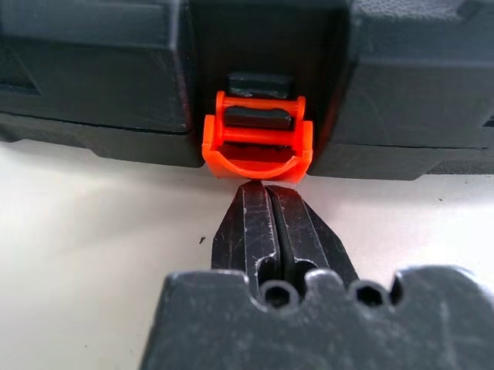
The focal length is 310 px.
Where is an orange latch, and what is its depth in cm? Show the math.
Pixel: (235, 152)
Opposite edges: (204, 133), (311, 140)
Apparent size = √((311 - 204)² + (140 - 133)²) = 107 px
True size ≈ 2.6 cm
Distance from the camera = focal length × true size / apparent size = 310 × 2.6 / 107 = 7.5 cm
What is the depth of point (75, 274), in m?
0.098
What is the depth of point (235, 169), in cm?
7.7
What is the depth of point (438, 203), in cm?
11.1
